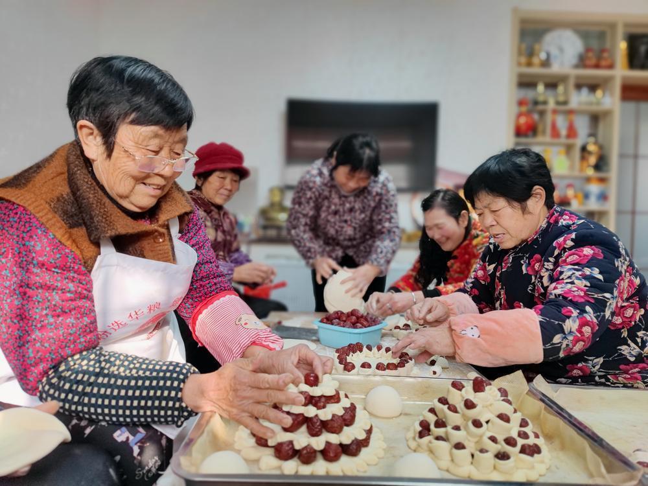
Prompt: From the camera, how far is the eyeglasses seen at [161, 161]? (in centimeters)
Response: ~130.6 cm

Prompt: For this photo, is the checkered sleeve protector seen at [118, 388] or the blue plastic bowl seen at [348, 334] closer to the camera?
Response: the checkered sleeve protector

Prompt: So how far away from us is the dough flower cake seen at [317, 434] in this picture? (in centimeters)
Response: ~118.0 cm

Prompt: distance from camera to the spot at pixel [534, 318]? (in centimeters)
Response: ~130.5 cm

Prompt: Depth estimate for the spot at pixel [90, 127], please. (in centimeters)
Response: ~126.4 cm

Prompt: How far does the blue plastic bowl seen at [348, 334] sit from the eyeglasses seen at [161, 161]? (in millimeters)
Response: ~721 mm

